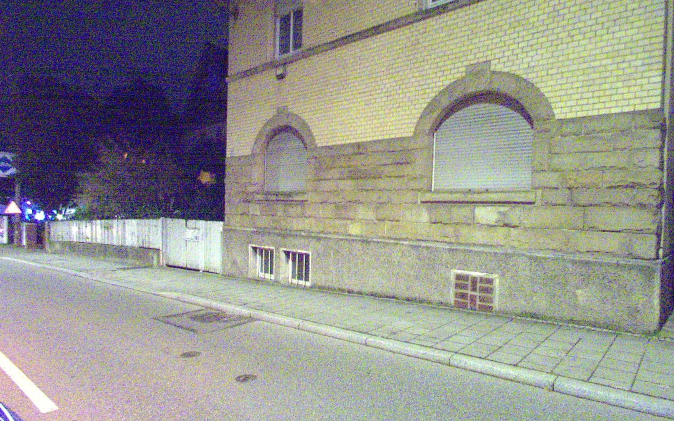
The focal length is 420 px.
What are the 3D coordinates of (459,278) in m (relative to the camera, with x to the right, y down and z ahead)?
(1.91, 1.03, 6.43)

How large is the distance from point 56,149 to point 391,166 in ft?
94.6

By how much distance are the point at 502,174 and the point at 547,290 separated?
5.86 ft

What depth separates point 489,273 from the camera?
20.2 feet

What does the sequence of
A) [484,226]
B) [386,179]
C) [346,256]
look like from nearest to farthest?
1. [484,226]
2. [386,179]
3. [346,256]

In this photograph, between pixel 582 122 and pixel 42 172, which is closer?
pixel 582 122

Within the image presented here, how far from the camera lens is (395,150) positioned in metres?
7.40

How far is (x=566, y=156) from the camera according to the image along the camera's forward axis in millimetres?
5547

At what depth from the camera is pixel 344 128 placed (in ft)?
27.1

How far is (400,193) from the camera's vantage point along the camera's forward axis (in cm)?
732

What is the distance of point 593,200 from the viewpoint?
208 inches

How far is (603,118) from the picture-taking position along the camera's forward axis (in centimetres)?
524

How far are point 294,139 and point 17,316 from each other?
19.6ft

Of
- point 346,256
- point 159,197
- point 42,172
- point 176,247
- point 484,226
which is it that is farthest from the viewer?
point 42,172

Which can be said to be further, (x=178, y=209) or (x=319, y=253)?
(x=178, y=209)

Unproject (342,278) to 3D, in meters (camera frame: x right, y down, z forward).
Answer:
(0.11, 1.29, 8.16)

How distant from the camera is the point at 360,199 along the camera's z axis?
790 cm

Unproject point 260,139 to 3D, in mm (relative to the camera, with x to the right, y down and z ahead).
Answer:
(-1806, -1646, 10000)

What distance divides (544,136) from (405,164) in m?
2.27

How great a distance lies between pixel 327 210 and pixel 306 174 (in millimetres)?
1216

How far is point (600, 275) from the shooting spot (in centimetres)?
519

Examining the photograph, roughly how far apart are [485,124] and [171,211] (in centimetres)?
1331

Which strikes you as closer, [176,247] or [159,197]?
[176,247]
